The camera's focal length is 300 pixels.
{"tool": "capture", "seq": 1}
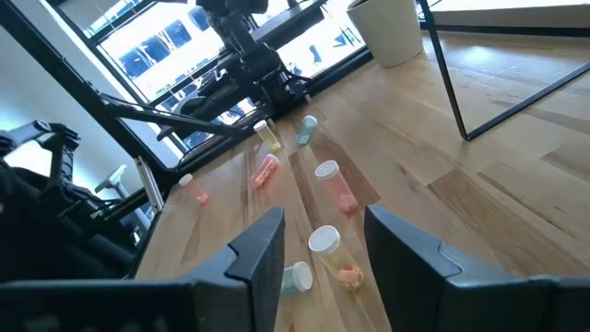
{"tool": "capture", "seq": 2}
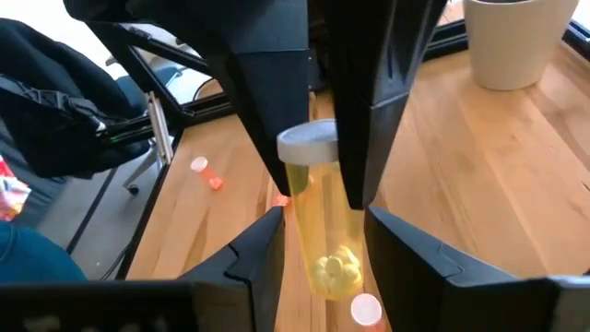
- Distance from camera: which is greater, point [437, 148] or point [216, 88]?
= point [216, 88]
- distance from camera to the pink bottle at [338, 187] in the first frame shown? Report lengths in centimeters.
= 33.5
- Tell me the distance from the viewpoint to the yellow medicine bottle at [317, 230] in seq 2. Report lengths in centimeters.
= 10.3
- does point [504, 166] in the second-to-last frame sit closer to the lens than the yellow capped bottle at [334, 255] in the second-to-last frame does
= No.
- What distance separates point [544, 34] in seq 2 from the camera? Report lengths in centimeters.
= 37.4
